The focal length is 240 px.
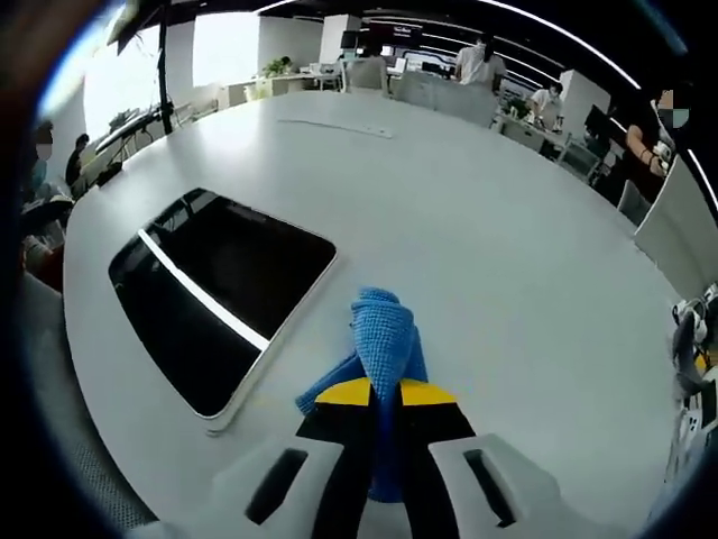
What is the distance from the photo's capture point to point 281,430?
0.099m

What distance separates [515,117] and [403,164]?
9.580 feet

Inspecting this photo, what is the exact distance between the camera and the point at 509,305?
0.568 feet

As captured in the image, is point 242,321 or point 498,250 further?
point 498,250

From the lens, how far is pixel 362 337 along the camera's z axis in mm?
107

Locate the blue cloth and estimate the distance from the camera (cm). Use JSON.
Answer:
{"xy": [381, 337], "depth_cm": 10.3}

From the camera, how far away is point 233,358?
0.115 meters

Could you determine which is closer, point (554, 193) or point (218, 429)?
point (218, 429)

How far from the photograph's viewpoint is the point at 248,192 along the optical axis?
0.232 meters

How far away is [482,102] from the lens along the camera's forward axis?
728 mm

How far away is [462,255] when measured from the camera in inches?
8.06

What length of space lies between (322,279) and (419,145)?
0.368 meters

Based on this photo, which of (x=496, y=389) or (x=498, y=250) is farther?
(x=498, y=250)

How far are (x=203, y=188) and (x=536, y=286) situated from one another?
0.404 metres

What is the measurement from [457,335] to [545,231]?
0.246 meters

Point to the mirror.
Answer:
(208, 292)

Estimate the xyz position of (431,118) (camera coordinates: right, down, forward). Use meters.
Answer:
(0.195, -0.518, 0.654)

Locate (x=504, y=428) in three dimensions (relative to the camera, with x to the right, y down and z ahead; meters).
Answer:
(0.083, 0.098, 0.109)

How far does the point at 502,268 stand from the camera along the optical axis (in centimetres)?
20.1
